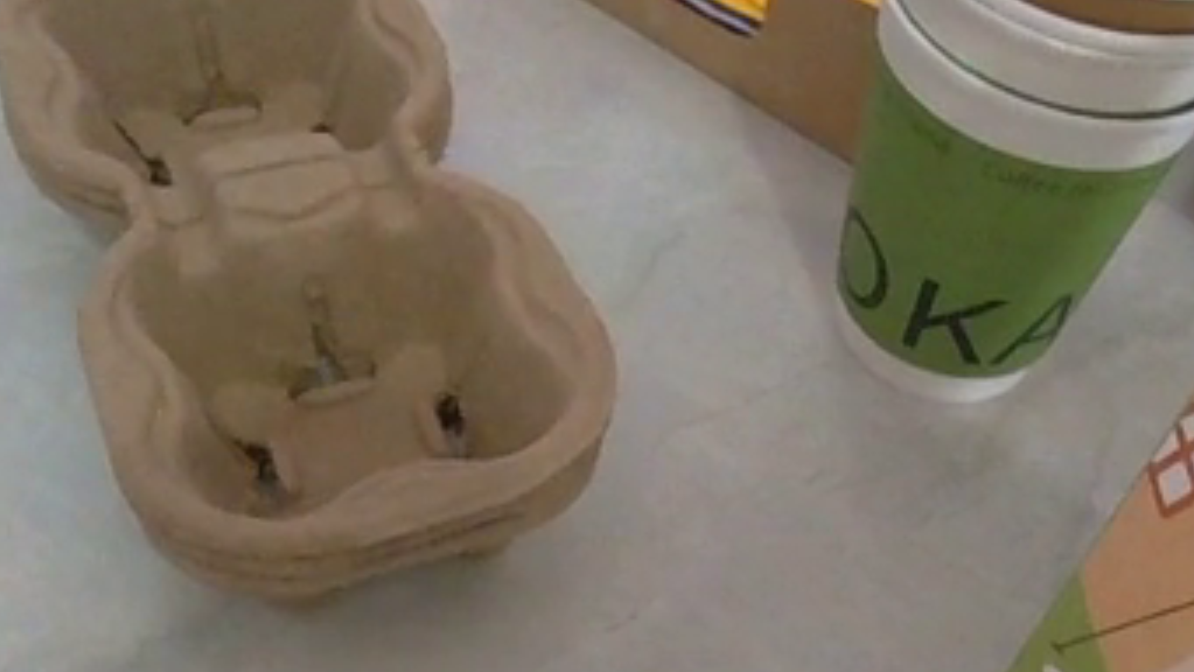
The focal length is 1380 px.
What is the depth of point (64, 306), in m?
0.361
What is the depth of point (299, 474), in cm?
32.5
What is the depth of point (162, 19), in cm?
37.4
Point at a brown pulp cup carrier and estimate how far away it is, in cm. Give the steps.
Location: (348, 365)
Edge pixels: (81, 309), (483, 187)
Size in pixels = sqrt((483 - 81)**2 + (309 - 187)**2) = 420 px
Physical size ~ 9.4 cm
Depth = focal length * physical size / size in pixels = 1380 * 9.4 / 420 = 30.9 cm
